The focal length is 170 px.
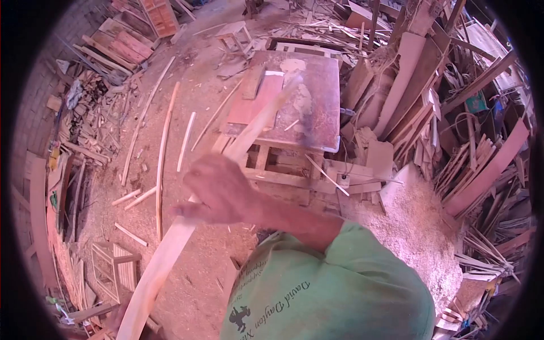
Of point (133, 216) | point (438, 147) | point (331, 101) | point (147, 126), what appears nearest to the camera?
point (331, 101)

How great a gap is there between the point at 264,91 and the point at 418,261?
5.308 ft

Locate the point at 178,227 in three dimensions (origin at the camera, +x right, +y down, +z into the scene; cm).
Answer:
(-15.1, 8.2, 22.7)

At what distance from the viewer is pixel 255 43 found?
185.7 cm

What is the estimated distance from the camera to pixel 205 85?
6.010 feet

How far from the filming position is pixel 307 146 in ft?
2.623

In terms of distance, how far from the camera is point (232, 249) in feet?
4.599

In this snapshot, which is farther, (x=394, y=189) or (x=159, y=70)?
(x=159, y=70)

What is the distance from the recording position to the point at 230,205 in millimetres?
259

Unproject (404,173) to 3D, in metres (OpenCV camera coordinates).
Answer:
(1.235, -0.010, 1.350)

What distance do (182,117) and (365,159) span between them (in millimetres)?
1951

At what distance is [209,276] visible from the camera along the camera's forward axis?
53.12 inches

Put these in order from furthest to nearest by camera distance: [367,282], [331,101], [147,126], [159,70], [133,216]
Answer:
[159,70], [147,126], [133,216], [331,101], [367,282]

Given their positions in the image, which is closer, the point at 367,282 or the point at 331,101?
the point at 367,282

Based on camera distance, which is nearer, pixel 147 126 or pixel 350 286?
pixel 350 286

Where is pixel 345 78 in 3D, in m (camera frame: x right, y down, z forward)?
(0.766, -1.085, 1.642)

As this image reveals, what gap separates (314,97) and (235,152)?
2.230ft

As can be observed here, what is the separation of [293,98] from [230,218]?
0.764 m

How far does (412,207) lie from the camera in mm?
1232

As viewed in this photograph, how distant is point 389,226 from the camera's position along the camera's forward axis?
1223mm

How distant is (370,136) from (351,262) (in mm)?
1356

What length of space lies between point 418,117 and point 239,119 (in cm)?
117.2

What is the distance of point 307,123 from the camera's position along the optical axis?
80.5 centimetres
